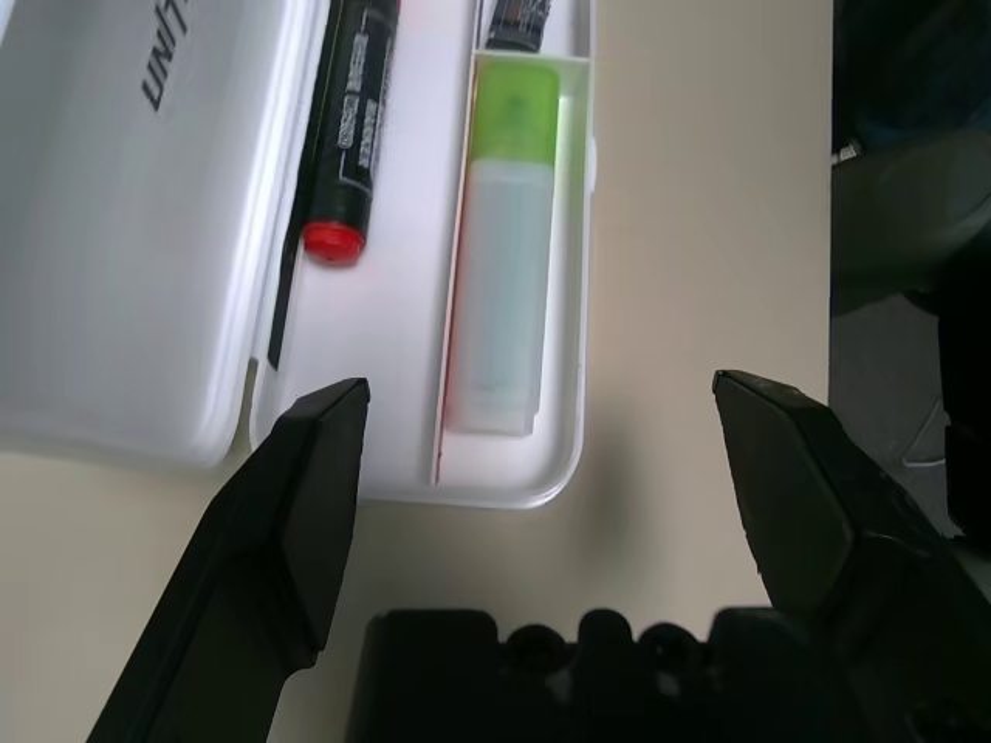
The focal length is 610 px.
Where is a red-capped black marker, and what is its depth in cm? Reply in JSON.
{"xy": [363, 23], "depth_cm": 18.5}
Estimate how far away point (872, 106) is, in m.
0.963
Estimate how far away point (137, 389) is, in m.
0.124
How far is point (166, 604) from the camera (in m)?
0.069
